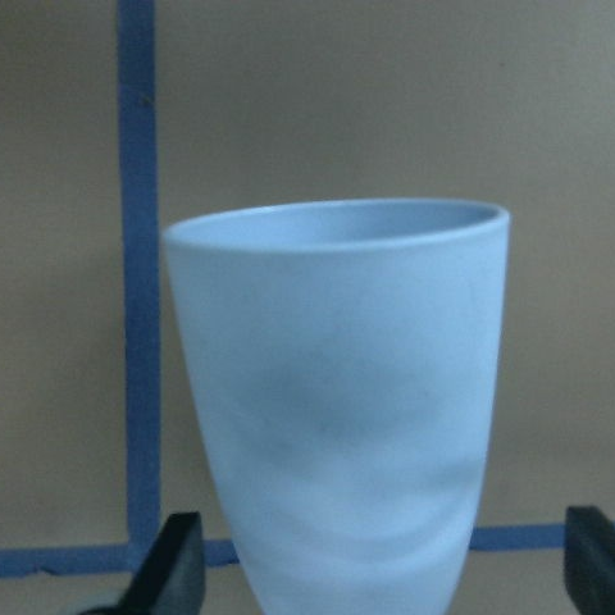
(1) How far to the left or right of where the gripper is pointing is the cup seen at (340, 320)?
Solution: Left by 0.4in.
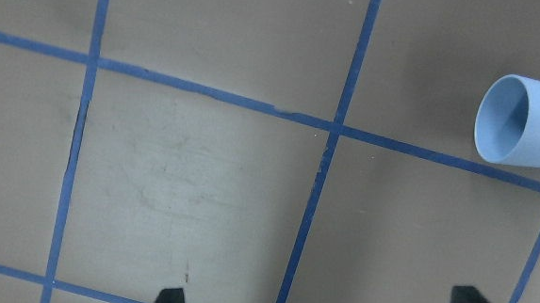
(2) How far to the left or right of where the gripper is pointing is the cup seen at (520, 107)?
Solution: Right by 8.1in.
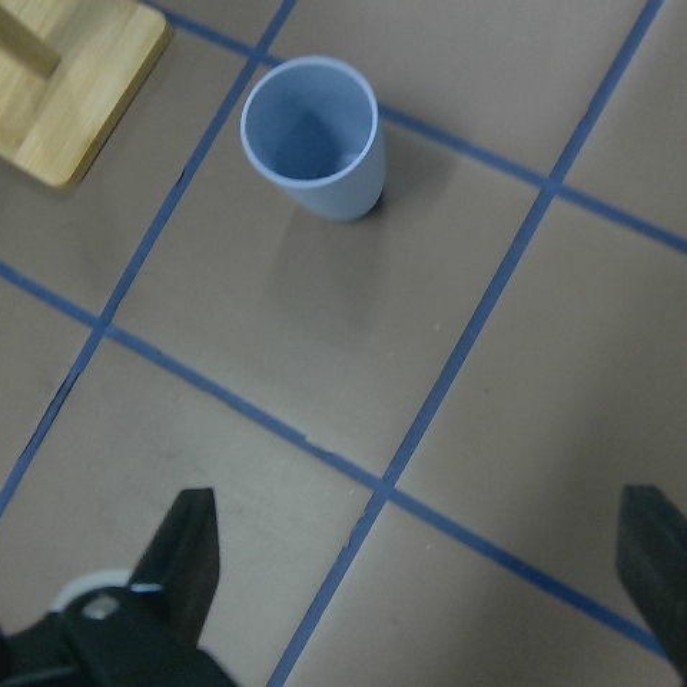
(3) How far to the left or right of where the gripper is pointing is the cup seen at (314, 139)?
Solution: Left by 2.2in.
